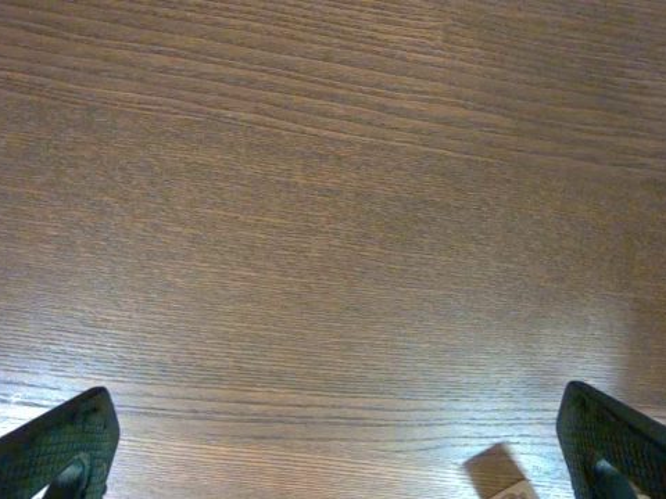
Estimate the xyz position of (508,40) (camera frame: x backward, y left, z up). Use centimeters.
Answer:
(-21.8, -8.6, 10.2)

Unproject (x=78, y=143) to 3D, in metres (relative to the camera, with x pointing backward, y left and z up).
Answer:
(-0.223, 0.126, 0.052)

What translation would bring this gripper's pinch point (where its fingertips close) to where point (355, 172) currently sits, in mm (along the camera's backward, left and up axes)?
(-133, -11, 73)

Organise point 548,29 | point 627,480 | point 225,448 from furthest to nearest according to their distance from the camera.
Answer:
1. point 225,448
2. point 548,29
3. point 627,480

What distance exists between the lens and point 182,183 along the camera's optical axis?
22.8 cm

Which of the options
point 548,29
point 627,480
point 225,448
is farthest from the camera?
point 225,448

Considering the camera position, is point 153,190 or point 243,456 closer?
point 153,190

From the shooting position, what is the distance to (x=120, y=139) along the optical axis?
8.79 inches

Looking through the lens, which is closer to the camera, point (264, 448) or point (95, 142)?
point (95, 142)

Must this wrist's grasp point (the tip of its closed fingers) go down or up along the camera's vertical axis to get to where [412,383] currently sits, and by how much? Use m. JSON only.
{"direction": "down", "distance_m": 0.041}

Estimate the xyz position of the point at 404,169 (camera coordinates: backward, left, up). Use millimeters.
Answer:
(-228, -36, 41)

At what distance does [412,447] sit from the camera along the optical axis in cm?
25.8

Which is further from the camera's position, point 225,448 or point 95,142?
point 225,448

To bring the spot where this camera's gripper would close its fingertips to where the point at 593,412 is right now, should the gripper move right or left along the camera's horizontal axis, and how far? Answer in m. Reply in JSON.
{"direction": "right", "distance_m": 0.047}

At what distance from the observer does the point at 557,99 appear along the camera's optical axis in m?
0.22

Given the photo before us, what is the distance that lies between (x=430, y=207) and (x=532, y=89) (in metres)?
0.08

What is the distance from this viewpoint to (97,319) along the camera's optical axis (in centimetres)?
24.0

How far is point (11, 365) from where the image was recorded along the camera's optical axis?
0.801ft

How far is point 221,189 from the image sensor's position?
22.9 centimetres

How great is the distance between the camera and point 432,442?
25.8cm

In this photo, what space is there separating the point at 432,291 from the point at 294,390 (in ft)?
0.31

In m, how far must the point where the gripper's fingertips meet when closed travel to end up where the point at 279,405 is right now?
0.17

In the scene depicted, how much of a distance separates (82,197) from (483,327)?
0.724 feet

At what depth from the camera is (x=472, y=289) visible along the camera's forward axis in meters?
0.24

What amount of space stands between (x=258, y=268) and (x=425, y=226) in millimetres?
89

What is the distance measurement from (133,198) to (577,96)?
230 mm

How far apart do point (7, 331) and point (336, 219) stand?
0.607ft
